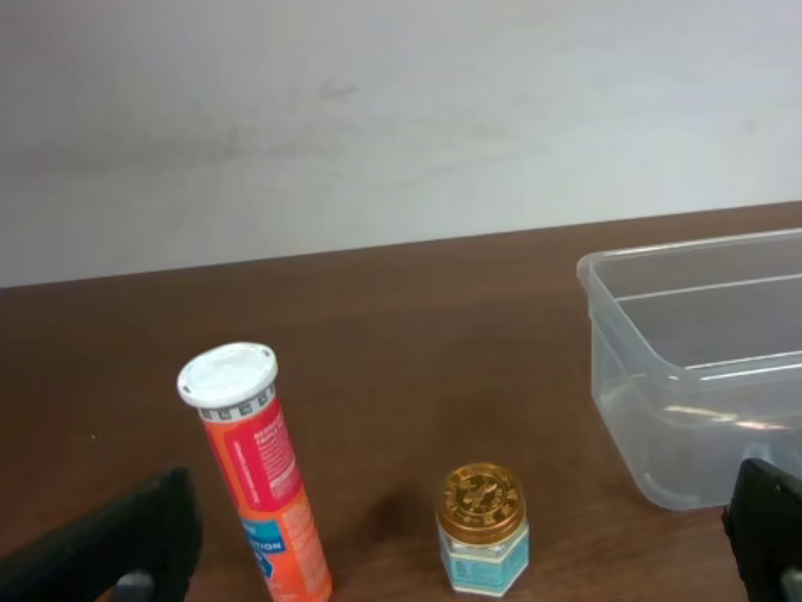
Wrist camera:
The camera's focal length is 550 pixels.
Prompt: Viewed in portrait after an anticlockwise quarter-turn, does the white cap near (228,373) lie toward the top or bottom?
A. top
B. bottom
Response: B

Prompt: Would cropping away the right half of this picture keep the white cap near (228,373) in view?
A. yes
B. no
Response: A

